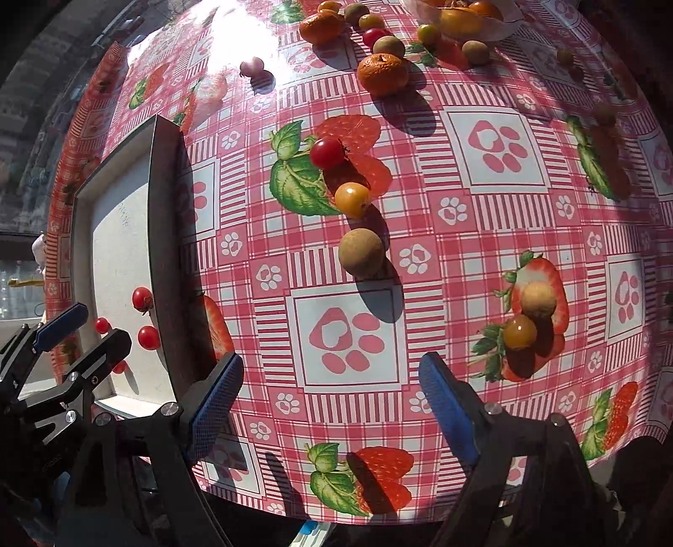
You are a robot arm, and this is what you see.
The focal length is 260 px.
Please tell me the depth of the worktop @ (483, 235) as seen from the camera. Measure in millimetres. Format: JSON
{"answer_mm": 142}
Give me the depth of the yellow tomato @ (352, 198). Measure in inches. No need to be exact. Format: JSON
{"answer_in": 6}
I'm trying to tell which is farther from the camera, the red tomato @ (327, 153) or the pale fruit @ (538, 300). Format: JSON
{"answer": "red tomato"}
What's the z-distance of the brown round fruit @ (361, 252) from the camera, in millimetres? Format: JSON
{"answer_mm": 138}
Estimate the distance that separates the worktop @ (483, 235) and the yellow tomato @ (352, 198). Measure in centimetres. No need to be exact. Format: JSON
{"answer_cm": 9}
